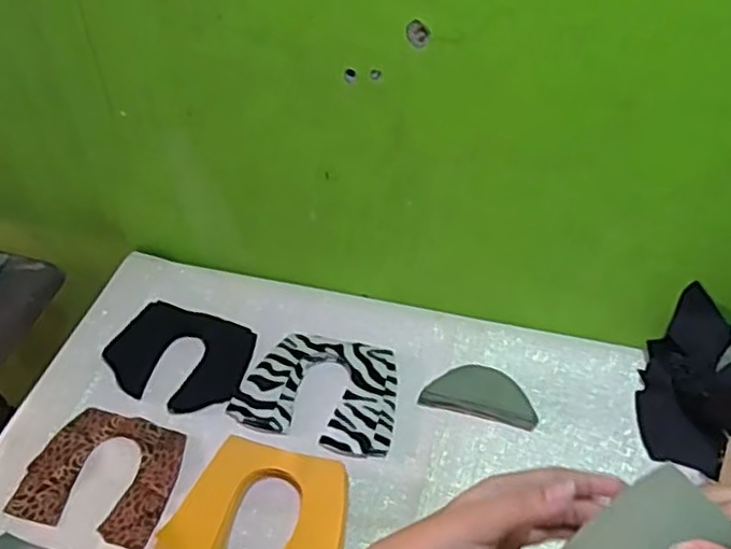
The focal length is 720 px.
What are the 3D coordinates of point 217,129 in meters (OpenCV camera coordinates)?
(-0.153, -0.150, 0.751)

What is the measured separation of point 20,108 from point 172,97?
218 millimetres

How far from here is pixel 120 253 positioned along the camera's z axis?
92.1 cm

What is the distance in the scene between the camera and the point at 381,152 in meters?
0.720

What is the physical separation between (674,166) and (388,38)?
0.278m

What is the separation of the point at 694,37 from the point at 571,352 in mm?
363

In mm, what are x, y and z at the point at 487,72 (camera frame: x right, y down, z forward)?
(105, -174, 623)

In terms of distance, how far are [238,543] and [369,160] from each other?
0.385 meters

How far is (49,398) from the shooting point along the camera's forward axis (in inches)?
29.84

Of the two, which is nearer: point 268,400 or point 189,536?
point 189,536

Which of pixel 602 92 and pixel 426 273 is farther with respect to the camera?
pixel 426 273

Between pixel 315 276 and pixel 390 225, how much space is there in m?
0.134

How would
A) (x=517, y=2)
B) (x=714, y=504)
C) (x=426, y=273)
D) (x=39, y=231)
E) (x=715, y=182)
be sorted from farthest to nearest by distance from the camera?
(x=39, y=231) > (x=426, y=273) > (x=715, y=182) > (x=517, y=2) > (x=714, y=504)

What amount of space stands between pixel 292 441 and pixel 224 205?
281 millimetres

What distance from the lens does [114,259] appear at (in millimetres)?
934

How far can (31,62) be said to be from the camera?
0.784 meters

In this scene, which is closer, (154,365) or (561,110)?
(561,110)

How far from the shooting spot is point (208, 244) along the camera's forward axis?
878mm

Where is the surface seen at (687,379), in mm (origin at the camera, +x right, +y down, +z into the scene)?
(322, 105, 723)

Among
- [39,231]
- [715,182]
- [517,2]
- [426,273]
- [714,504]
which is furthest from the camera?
[39,231]

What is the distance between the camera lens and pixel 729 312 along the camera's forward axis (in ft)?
2.369

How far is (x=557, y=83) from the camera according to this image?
61.4 cm

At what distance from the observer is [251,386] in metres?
0.767
